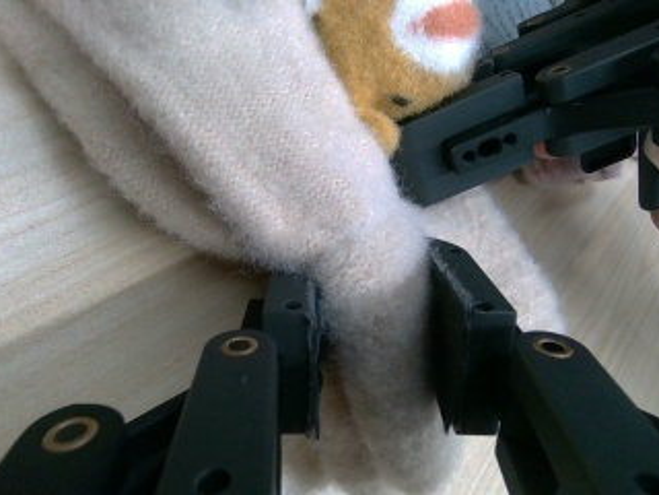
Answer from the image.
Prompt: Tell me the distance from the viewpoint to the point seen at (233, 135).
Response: 78 mm.

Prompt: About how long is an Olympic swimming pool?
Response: 50 metres

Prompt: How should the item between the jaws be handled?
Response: Gently, without snagging or stretching it

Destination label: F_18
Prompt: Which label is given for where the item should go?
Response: The item should go to F_18.

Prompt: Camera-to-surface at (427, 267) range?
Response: 90 mm.

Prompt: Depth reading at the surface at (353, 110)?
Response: 89 mm.

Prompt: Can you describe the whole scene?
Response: Two black jaws at the bottom of the view are closed around a soft, pale pinkish fabric item lying on a light wood-grain surface. Near the top there is a fuzzy orange-brown animal face with a white and pink patch. Another black mechanical part reaches in from the upper right, with some grey-blue material behind it.

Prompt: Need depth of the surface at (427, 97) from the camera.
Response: 91 mm.

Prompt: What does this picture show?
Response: A black gripper is pinching a pale, fuzzy piece of fabric on a light wood-grain surface, with a fuzzy orange-brown animal figure behind it.

